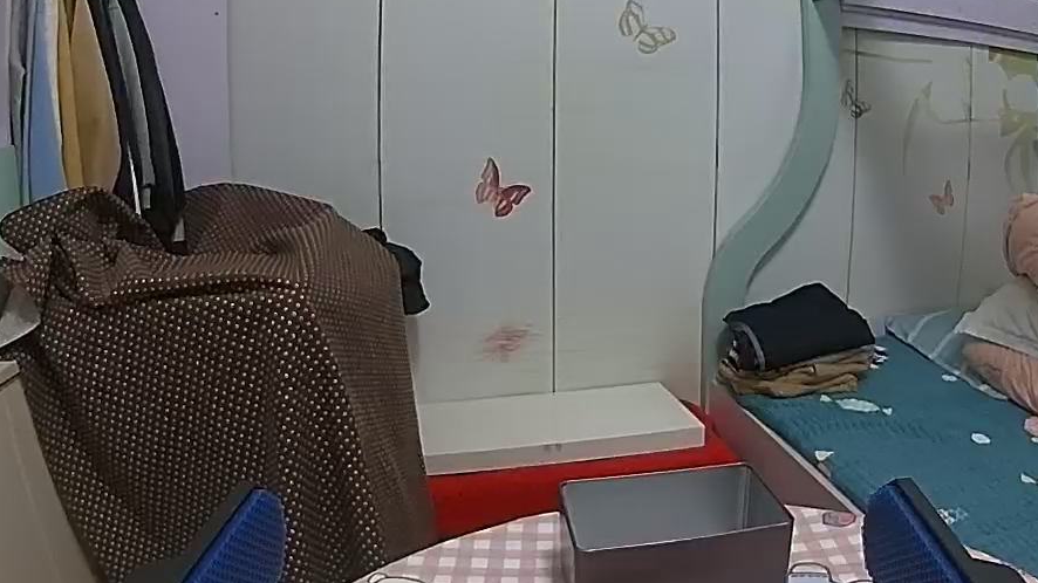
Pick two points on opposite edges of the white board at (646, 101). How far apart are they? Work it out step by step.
Actual span ≈ 39.8 cm
Edges: (555, 100), (716, 102)
Span in pixels = √((716 − 555)² + (102 − 100)²) = 161 px
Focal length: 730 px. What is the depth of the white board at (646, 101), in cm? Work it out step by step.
Distance = focal length × actual span ÷ span in pixels = 730 × 39.8 ÷ 161 = 180.5 cm
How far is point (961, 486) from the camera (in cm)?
112.2
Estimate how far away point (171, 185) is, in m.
1.32
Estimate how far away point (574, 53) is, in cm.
164.8
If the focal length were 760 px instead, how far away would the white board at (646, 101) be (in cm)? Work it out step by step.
Distance = focal length × actual span ÷ span in pixels = 760 × 39.8 ÷ 161 = 187.9 cm
